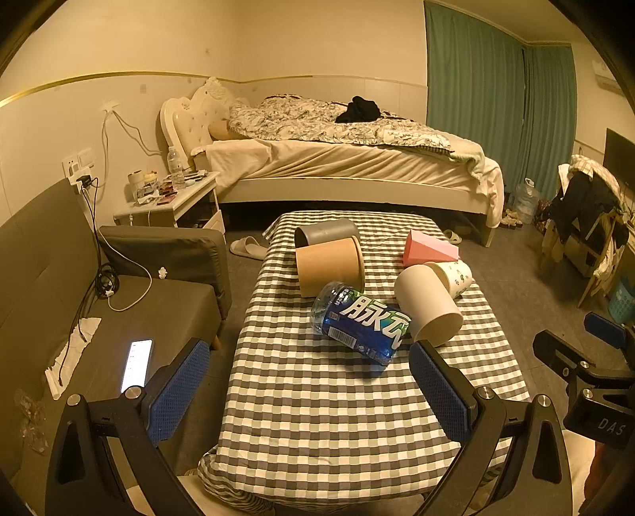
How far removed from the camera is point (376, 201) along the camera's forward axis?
1.319m

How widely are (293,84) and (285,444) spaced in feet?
9.546

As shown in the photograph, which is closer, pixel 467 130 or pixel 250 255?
pixel 250 255

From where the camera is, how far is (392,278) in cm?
39.9

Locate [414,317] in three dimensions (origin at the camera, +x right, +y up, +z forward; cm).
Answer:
(12.9, -5.6, 27.3)

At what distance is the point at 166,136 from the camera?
1.052 meters

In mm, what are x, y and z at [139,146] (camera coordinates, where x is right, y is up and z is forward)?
(-903, 669, 943)

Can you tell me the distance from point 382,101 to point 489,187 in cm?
168.3

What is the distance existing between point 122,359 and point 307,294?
1.753ft

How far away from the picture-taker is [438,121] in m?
2.179

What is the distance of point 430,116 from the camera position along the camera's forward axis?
7.080ft

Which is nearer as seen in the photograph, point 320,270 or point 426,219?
point 320,270

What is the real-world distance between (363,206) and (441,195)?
0.497 m

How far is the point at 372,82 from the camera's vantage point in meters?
1.991

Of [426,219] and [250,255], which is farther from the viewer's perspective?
[250,255]

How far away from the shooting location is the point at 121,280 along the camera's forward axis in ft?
2.345

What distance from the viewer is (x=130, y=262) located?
72.5 cm

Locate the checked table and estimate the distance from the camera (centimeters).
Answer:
[357,417], 22.3 centimeters
